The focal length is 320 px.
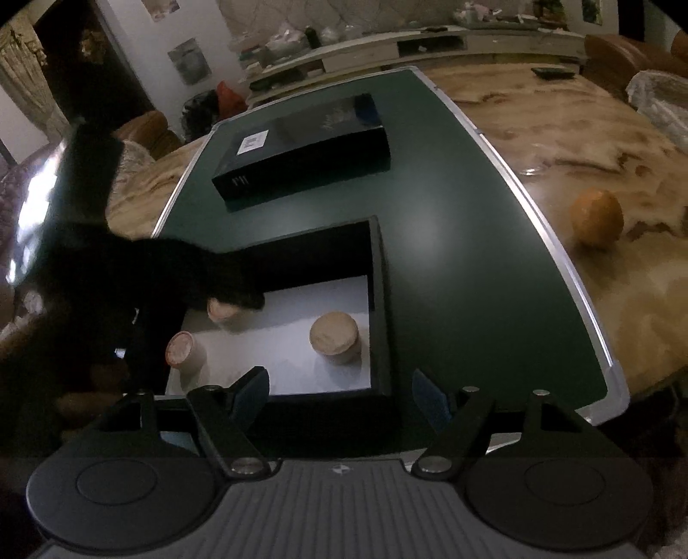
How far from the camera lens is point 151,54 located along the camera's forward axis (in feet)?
4.83

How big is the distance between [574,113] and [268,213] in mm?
599

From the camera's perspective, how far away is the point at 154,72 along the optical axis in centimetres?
159.6

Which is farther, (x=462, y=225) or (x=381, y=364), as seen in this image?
(x=462, y=225)

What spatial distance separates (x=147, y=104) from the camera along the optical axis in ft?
5.84

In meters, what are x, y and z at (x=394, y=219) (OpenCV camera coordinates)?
(0.059, -0.084, 0.349)

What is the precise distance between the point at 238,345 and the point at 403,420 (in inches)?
6.82

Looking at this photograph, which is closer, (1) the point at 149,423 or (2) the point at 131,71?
(1) the point at 149,423

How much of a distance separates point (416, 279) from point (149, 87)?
2.54m

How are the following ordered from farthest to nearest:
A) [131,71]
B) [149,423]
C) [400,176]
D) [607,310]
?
[131,71] → [400,176] → [607,310] → [149,423]

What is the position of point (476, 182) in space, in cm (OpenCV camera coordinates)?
(16.4, -13.6, 34.8)

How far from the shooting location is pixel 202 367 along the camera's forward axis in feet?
0.98

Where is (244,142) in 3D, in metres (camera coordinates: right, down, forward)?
(-0.165, -0.260, 0.488)

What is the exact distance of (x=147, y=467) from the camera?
0.158ft

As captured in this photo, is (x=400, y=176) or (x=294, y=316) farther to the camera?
(x=400, y=176)

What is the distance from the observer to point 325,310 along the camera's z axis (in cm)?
29.9

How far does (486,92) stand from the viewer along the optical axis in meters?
0.52

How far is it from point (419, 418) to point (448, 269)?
14.1cm

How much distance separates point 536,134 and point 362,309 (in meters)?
0.42

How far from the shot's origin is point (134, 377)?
0.885ft

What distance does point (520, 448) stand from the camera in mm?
57

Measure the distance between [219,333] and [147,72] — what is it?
8.001 ft

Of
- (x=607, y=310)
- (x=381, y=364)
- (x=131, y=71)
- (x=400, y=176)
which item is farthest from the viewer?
(x=131, y=71)
